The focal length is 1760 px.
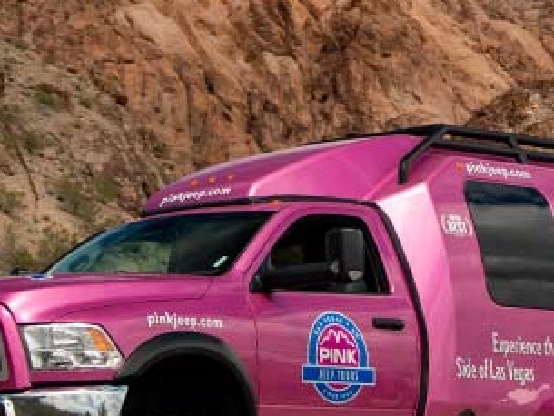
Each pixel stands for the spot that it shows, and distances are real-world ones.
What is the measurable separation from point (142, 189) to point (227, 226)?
40206 mm

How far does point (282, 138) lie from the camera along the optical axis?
7232 centimetres

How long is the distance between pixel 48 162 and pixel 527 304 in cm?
3697

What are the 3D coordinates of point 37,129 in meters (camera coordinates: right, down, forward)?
(-6.71, -2.19, 49.15)

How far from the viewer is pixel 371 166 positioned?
37.5 feet

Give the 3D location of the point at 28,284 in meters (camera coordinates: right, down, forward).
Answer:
(-1.36, 0.42, 9.60)

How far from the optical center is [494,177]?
11.9 meters

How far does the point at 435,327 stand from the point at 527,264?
3.60ft

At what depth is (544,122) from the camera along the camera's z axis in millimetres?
41453

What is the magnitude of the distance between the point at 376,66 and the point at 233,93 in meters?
6.09

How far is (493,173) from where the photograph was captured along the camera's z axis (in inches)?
469

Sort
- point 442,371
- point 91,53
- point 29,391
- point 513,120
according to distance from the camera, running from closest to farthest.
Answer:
point 29,391 → point 442,371 → point 513,120 → point 91,53

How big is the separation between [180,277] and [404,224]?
1.86 meters

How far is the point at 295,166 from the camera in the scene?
1134 cm

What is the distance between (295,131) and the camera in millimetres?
72387

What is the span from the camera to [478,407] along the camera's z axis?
36.9ft

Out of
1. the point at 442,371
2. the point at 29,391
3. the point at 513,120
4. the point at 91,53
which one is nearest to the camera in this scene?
the point at 29,391

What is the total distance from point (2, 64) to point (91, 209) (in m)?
8.09

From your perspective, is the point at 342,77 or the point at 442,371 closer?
the point at 442,371

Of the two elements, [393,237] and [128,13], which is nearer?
[393,237]

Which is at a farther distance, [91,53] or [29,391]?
[91,53]

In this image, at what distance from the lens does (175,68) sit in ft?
230

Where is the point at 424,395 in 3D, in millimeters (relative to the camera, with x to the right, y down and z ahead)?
(907, 1154, 10910)
